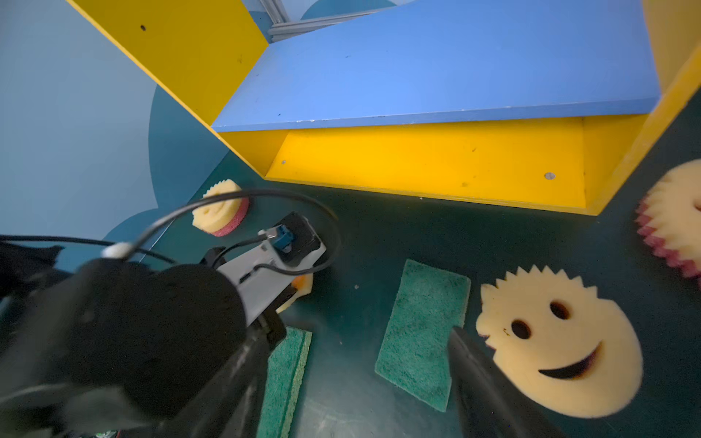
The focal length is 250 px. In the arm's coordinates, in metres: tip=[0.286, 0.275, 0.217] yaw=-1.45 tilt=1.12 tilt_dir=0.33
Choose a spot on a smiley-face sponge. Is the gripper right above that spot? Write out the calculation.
Smiley-face sponge: pixel (561, 341)
Where the gripper would land: (424, 366)
Offset right in the picture ≈ 0.109 m
Offset up in the picture ≈ 0.012 m
Picture right, in the arm's axes = (cos(yaw), sin(yaw)) = (cos(-1.45), sin(-1.45)) = (0.121, -0.993)
Picture up, in the arm's axes = (-sin(yaw), cos(yaw)) = (0.993, 0.121)
Move = offset right × picture right + offset up × picture up = 0.109 × (0.121, -0.993) + 0.012 × (0.993, 0.121) = (0.025, -0.107) m
New position = tip + move = (0.286, 0.275) + (0.025, -0.107) = (0.311, 0.168) m
Distance to move = √(0.025² + (-0.107)²) = 0.110 m
Lined up (within 0.02 m)? 0.110 ≥ 0.02, so no
